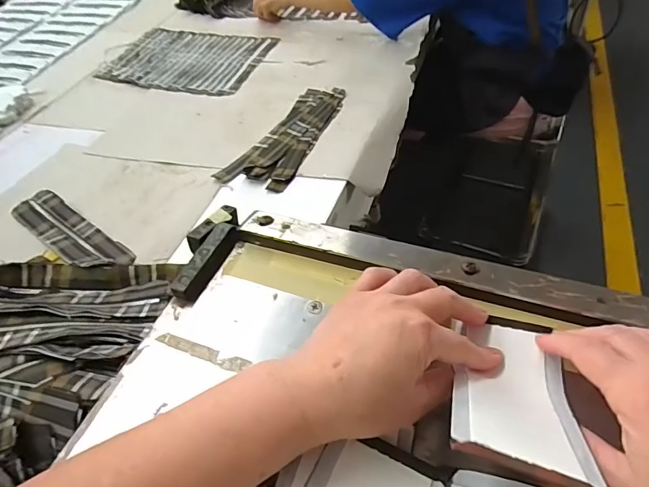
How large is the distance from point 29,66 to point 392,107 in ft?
3.150

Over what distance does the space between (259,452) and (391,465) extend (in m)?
0.084

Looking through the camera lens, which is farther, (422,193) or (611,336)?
(422,193)

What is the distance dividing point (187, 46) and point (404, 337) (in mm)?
1042

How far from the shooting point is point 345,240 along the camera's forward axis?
375mm

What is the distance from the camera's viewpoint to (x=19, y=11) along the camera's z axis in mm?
1312

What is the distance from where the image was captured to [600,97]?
6.376 feet

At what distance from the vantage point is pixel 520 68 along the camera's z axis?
1.011 metres

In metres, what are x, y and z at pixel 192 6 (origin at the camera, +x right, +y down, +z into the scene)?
(-0.362, -0.652, 1.169)

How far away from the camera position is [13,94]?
884 mm

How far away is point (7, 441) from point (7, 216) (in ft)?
1.563

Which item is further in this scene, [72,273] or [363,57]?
[363,57]

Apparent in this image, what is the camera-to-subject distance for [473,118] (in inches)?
42.47

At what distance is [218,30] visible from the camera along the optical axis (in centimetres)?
112.2

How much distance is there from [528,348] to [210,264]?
0.850 feet

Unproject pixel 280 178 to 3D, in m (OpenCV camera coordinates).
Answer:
(-0.067, -0.098, 0.648)

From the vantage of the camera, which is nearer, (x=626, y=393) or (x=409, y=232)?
(x=626, y=393)

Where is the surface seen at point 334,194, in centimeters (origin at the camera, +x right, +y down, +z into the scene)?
(1.5, -6.9, 60.3)

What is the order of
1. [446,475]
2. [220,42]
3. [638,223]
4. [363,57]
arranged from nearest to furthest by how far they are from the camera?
[446,475] → [363,57] → [220,42] → [638,223]

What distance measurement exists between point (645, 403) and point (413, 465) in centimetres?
12.4

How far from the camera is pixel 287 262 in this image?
1.249 feet

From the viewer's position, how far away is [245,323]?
33.8 cm

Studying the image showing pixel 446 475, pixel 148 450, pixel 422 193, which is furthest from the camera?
pixel 422 193
